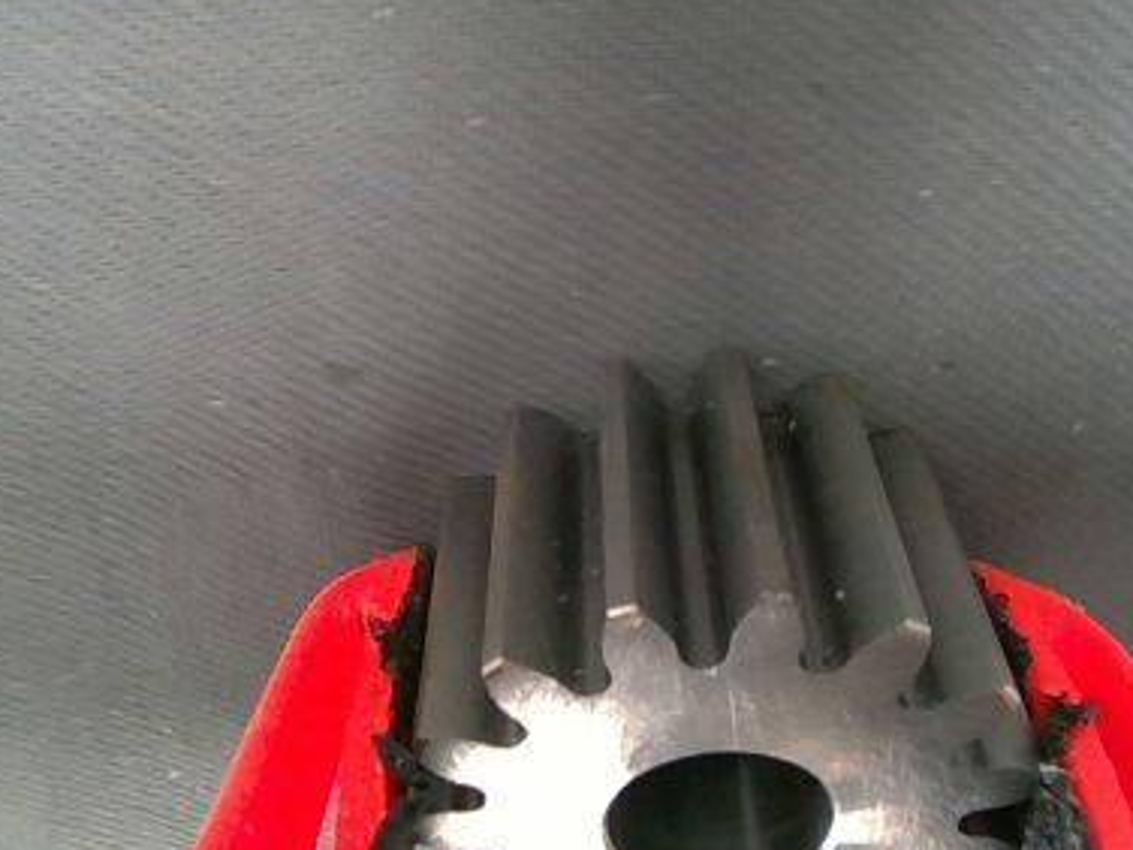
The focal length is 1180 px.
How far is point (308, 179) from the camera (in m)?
0.08
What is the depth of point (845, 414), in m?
0.08
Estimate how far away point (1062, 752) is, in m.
0.07
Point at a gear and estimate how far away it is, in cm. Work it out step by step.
Position in the image: (721, 712)
Edge pixels: (421, 715), (991, 636)
Size in pixels = √((991 − 421)² + (715 − 636)²) = 575 px
Physical size ≈ 3.7 cm
Distance from the camera = focal length × physical size / size in pixels = 1180 × 3.7 / 575 = 7.6 cm
